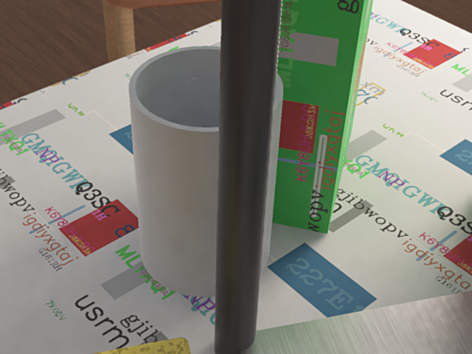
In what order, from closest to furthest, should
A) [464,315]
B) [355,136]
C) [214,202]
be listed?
1. [214,202]
2. [464,315]
3. [355,136]

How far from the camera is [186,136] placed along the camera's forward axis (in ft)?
1.047

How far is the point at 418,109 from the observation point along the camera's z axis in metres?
0.524

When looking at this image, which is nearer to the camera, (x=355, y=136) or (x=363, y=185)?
(x=363, y=185)

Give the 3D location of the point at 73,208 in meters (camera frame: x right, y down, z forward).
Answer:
(-0.096, 0.018, 0.435)

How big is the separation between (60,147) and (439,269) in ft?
0.809

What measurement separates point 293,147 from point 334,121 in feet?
0.093

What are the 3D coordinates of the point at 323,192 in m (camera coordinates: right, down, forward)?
(0.048, 0.008, 0.405)

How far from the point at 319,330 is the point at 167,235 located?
87mm

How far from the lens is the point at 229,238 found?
300mm

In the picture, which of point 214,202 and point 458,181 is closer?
point 214,202

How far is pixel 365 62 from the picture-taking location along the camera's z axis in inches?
22.45

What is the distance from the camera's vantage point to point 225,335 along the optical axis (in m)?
0.342

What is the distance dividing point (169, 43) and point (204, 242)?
26.4 centimetres

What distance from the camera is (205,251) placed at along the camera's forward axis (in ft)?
1.194

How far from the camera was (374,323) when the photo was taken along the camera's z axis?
1.190ft

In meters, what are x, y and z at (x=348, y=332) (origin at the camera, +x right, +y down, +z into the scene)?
(0.055, 0.075, 0.358)

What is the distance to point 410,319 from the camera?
36.5 cm

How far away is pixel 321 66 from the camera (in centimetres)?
35.6

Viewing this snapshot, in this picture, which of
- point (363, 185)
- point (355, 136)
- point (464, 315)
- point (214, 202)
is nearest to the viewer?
point (214, 202)

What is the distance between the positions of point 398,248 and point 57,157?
0.718 ft

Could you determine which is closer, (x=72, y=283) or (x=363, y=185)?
(x=72, y=283)

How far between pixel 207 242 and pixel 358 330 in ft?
0.279
